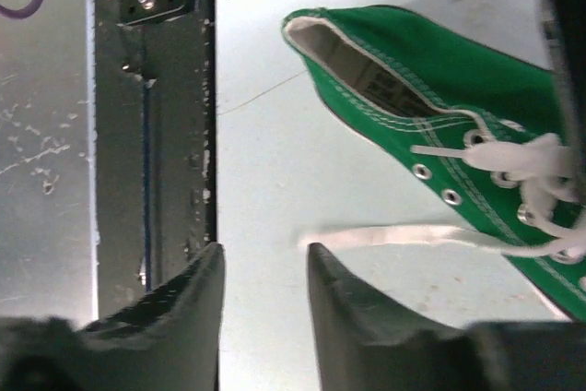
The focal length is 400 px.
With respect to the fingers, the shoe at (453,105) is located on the right.
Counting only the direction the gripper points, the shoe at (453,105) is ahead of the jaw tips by 6.1 centimetres.
